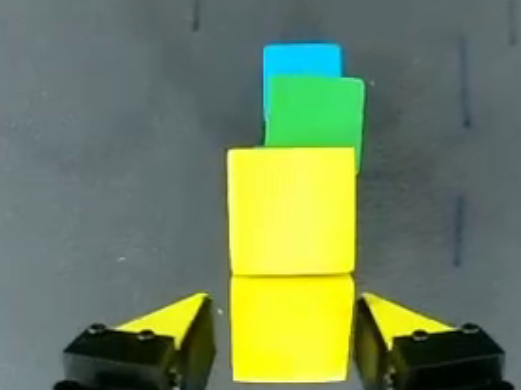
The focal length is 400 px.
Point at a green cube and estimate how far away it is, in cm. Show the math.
Pixel: (313, 110)
Edge pixels: (270, 114), (363, 122)
Span in the image = sqrt((363 - 270)^2 + (122 - 114)^2) = 93 px
True span ≈ 2.8 cm
Depth = focal length * true span / span in the image = 400 * 2.8 / 93 = 12.0 cm
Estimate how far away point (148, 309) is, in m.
0.179
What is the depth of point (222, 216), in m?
0.179
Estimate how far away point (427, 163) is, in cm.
18.3
